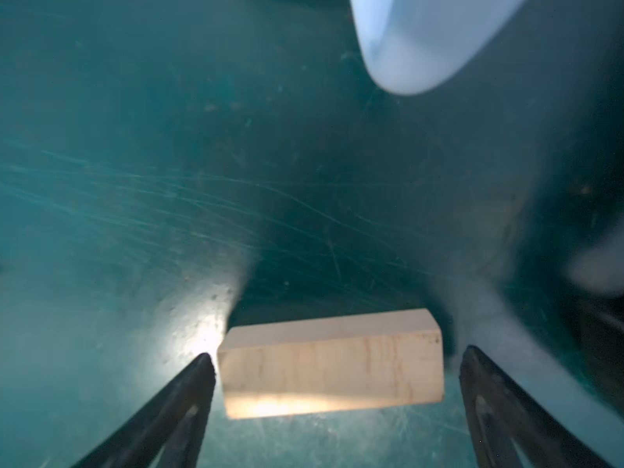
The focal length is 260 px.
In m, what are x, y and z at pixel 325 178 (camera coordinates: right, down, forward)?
(0.005, -0.019, 0.092)

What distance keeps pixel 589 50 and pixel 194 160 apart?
0.136 meters

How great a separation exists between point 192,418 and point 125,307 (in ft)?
0.157

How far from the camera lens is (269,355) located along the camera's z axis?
90 mm

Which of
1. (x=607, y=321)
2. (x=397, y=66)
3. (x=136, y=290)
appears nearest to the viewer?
(x=607, y=321)

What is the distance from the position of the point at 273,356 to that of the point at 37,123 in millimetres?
112

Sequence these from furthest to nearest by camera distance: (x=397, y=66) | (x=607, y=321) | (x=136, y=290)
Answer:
(x=136, y=290)
(x=397, y=66)
(x=607, y=321)

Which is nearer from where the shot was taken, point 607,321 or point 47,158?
point 607,321

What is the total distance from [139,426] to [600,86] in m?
0.162

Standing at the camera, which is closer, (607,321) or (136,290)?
(607,321)

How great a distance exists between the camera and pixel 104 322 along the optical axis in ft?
0.362

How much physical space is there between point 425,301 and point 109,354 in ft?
0.409

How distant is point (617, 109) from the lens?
0.256 feet

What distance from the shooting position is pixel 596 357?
7.1cm

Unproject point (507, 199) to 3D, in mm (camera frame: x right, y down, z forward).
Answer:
(69, -11, 87)

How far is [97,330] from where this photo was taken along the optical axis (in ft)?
0.365

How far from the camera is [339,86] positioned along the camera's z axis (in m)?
0.085

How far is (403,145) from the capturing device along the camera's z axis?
8.7 centimetres

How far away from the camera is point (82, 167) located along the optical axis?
99mm

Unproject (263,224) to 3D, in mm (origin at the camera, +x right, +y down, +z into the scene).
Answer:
(-17, -4, 97)

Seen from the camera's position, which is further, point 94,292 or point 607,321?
point 94,292

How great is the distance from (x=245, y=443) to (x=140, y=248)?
0.086 m

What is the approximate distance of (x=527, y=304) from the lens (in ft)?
0.310
